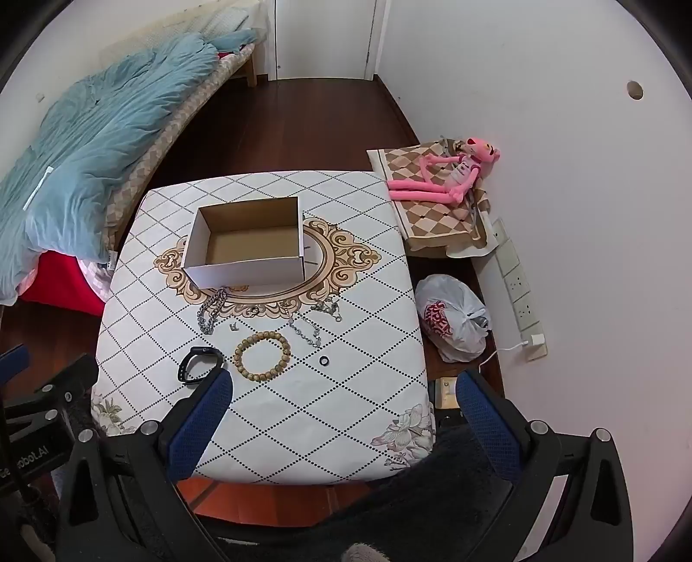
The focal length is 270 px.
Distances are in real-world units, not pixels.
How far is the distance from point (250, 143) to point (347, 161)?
22.72 inches

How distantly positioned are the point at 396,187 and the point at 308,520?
3.648 feet

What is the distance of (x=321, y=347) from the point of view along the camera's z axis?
0.38m

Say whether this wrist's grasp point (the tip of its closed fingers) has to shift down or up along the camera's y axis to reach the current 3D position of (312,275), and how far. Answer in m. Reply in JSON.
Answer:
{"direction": "up", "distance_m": 0.067}

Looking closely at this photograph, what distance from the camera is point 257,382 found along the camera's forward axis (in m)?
0.35

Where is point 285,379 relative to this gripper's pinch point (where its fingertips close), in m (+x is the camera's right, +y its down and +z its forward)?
(-0.082, 0.083, 0.223)

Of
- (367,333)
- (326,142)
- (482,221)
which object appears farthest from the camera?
(326,142)

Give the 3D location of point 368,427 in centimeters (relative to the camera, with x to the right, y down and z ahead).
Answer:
(3.4, 18.2, 33.2)

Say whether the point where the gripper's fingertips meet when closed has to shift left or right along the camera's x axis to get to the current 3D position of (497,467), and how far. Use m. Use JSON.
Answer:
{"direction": "right", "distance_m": 0.051}

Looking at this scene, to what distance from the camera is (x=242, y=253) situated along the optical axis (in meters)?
0.43

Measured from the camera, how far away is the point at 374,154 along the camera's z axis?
0.93m

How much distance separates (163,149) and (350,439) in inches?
38.11

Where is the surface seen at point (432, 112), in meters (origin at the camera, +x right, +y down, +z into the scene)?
(0.438, -0.898, 1.044)

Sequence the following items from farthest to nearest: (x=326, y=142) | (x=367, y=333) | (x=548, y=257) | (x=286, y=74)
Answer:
(x=286, y=74) > (x=326, y=142) > (x=548, y=257) > (x=367, y=333)

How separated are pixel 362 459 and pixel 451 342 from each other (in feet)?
1.65

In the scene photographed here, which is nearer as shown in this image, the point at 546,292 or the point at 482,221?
the point at 546,292

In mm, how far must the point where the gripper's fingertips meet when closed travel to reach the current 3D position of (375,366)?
255

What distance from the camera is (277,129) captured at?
1354 mm

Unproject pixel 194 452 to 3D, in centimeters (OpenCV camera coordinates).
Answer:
(-5.1, 5.4, 6.9)

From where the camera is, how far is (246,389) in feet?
1.12

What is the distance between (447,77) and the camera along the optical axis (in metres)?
0.82

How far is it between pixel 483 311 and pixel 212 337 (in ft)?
2.32

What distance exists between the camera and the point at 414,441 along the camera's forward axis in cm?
32.6

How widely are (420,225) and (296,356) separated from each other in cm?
60.9

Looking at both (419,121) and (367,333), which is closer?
(367,333)

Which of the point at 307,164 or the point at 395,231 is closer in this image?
the point at 395,231

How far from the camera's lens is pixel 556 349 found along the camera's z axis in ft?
1.68
